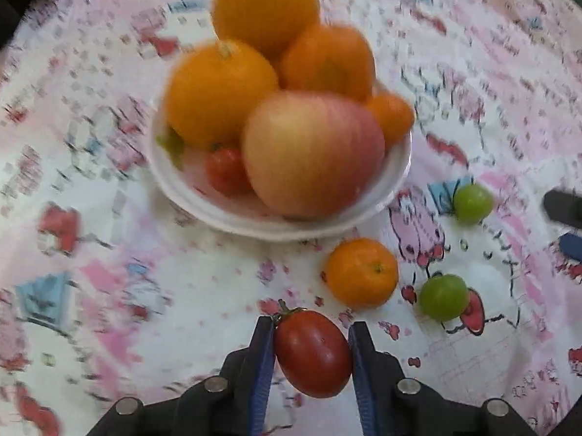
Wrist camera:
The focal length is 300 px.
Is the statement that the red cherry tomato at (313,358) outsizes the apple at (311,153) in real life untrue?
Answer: yes
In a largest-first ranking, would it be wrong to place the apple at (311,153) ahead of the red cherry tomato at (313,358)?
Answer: no
